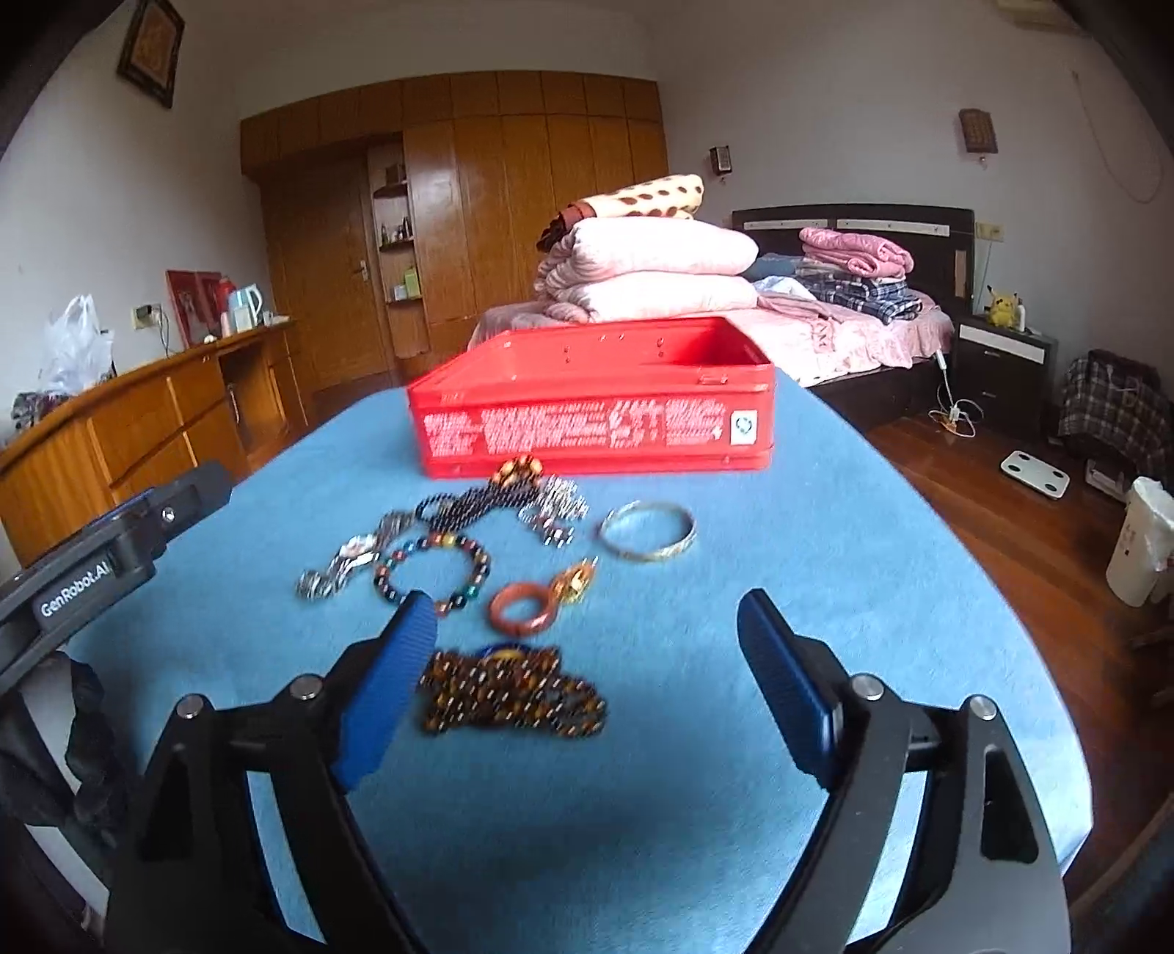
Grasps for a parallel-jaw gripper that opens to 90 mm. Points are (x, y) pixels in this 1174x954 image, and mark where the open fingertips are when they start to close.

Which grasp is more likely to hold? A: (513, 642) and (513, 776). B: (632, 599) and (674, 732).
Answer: A

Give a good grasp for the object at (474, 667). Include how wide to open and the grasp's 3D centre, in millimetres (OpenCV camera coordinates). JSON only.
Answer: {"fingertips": [[504, 757], [518, 651]], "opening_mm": 46, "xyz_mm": [-26, 74, 138]}

